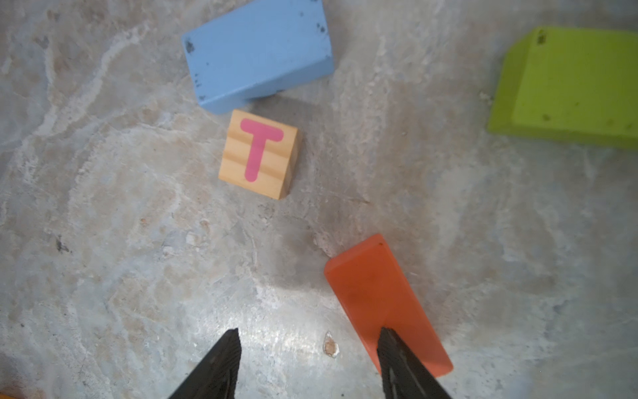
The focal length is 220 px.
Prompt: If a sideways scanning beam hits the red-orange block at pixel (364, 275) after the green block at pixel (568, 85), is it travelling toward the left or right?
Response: left

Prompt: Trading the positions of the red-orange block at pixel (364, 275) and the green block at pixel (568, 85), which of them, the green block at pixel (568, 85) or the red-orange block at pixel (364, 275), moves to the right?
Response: the red-orange block

